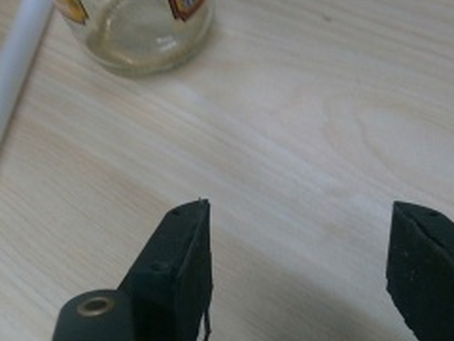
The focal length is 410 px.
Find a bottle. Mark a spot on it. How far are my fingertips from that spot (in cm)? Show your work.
Where the fingertips would meet: pixel (296, 228), depth ≈ 11.2 cm
Bottle: pixel (139, 17), depth ≈ 15.3 cm
Forward = object depth - fingertip depth = 15.3 - 11.2 = 4.1 cm
Right of the fingertips ≈ -5.6 cm
Down from the fingertips ≈ -7.6 cm
Total distance = sqrt(forward^2 + right^2 + down^2) = sqrt(4.1^2 + (-5.6)^2 + (-7.6)^2) = 10.3 cm
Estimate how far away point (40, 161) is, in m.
0.163
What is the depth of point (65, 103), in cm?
17.6
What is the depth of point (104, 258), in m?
0.142
